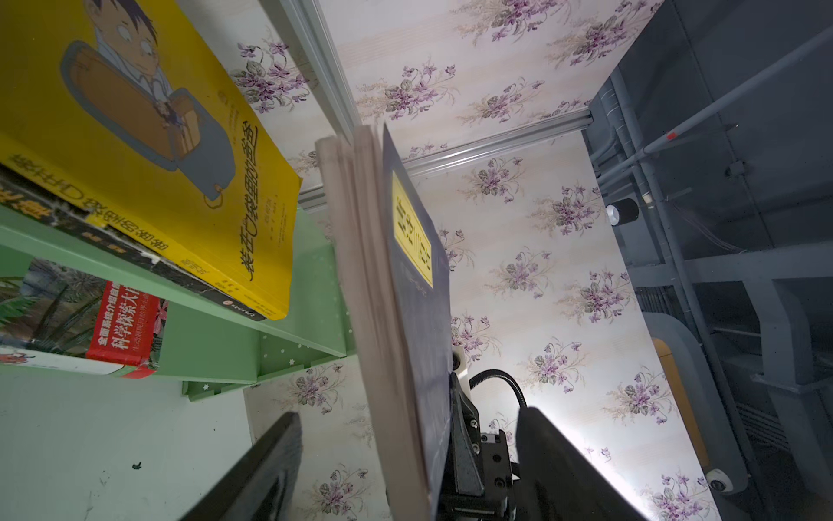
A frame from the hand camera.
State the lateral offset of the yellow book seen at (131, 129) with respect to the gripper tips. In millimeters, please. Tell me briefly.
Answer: 131 mm to the left, roughly.
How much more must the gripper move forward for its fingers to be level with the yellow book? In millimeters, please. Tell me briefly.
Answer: Looks like 85 mm.
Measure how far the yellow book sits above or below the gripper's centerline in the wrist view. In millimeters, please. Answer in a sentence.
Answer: The yellow book is 76 mm up.
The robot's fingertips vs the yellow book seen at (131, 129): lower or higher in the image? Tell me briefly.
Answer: The robot's fingertips are lower in the image.
